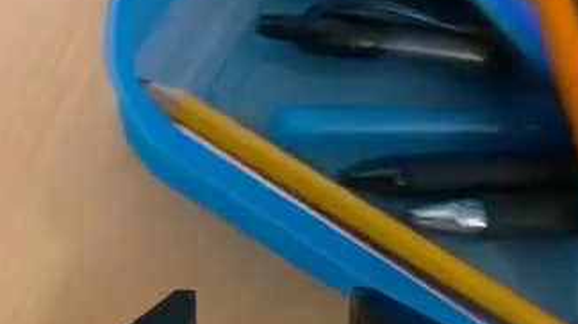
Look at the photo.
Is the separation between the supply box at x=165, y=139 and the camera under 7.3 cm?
No.
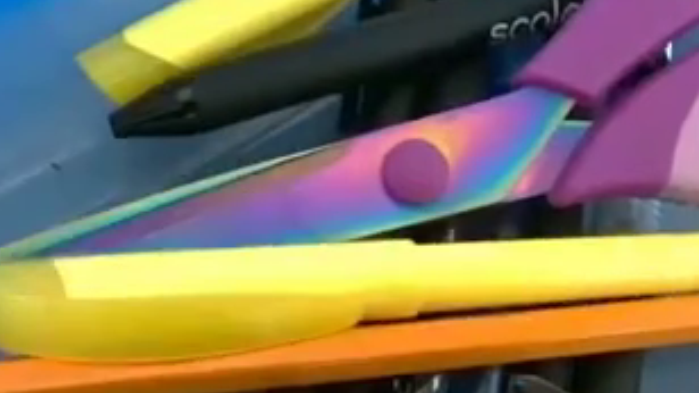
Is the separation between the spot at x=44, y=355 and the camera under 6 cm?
No.
